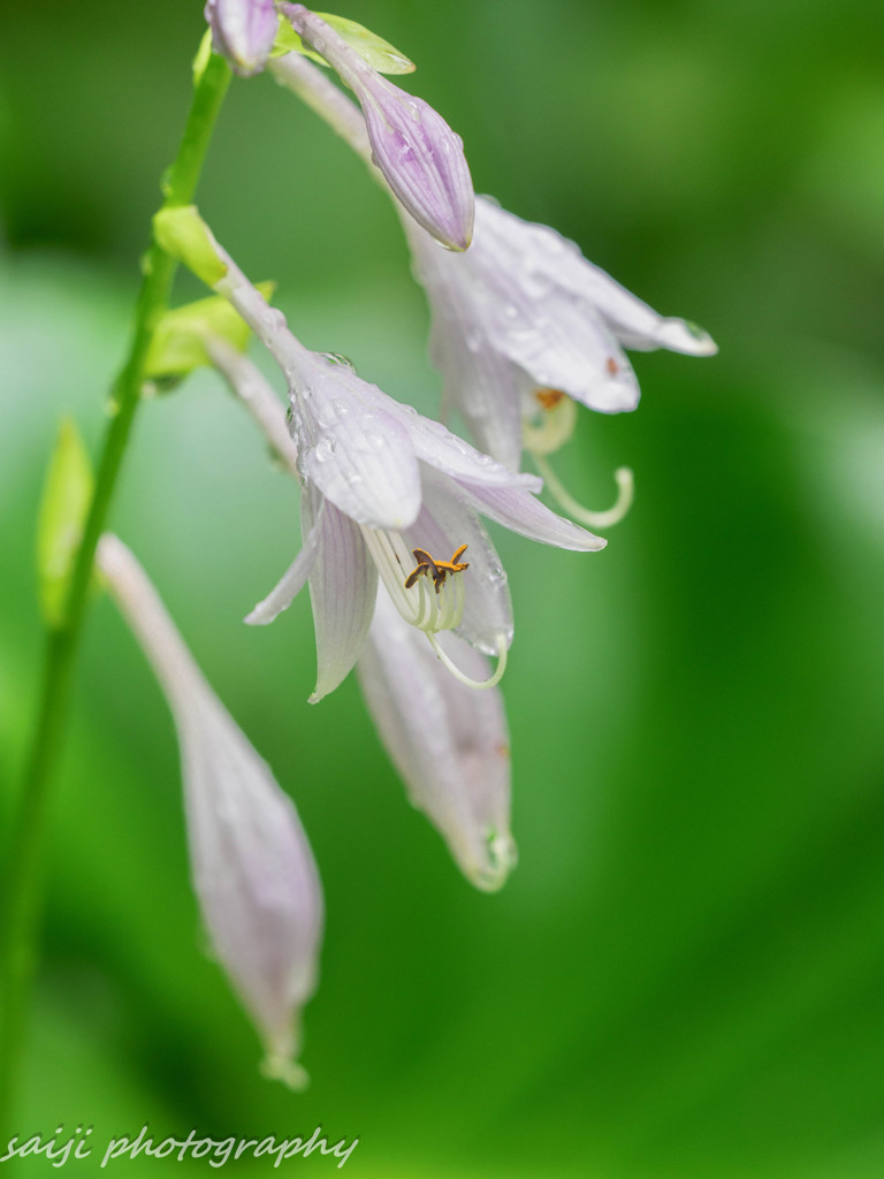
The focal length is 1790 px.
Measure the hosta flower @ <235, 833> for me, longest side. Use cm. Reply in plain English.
About 4.6cm, I think.

